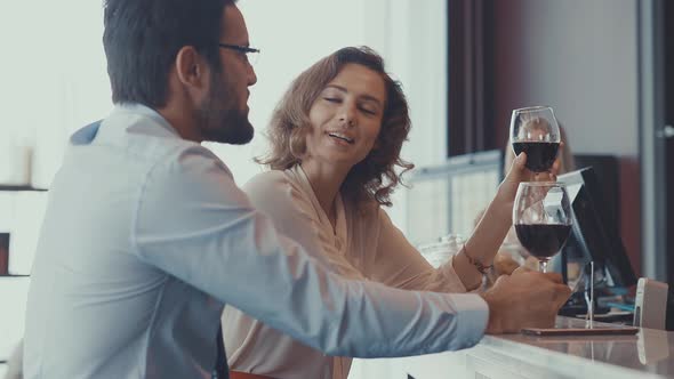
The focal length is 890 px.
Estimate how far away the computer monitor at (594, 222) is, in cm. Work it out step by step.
Opposite edges: (572, 171), (619, 287)
True size: about 29.8 cm
Apparent size = sqrt((619 - 572)^2 + (287 - 171)^2) = 125 px
Distance = focal length * true size / apparent size = 890 * 29.8 / 125 = 212.2 cm
